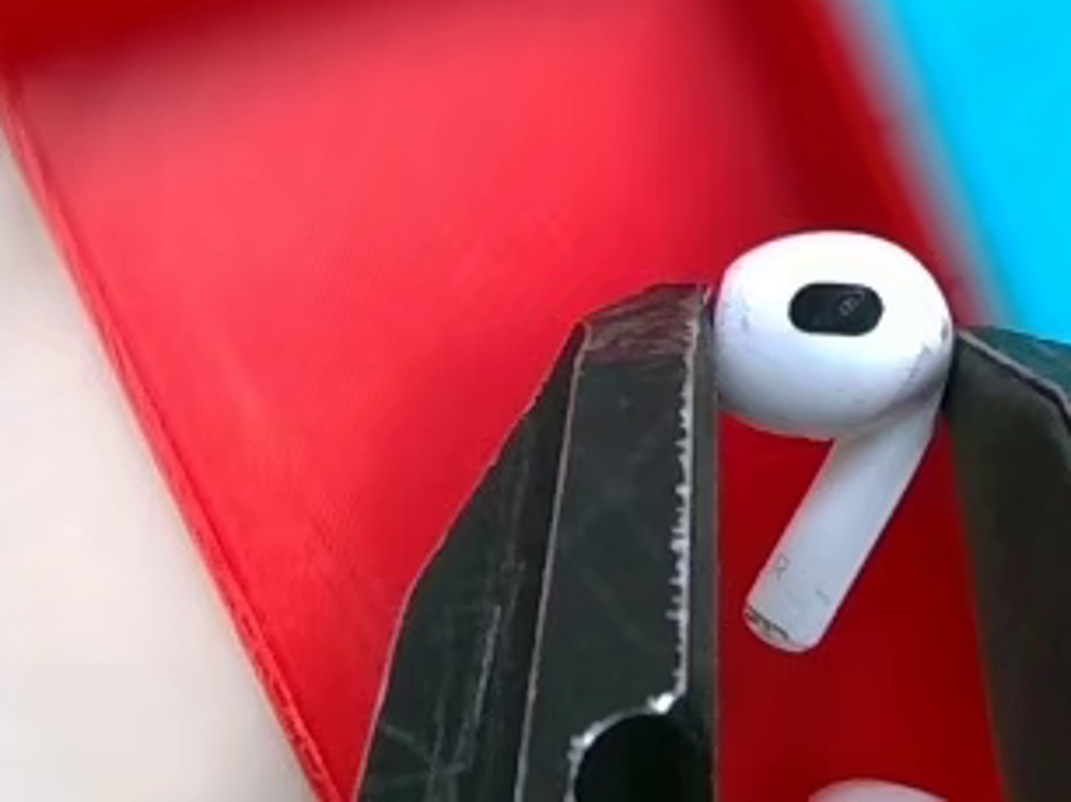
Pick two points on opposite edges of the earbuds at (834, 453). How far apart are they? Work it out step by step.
Actual span ≈ 3.1 cm
Endpoints: (834, 232), (834, 618)
Span in the image = 618 - 232 = 386 px
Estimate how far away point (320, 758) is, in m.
0.134
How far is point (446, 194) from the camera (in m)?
0.141
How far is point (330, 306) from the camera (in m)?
0.138
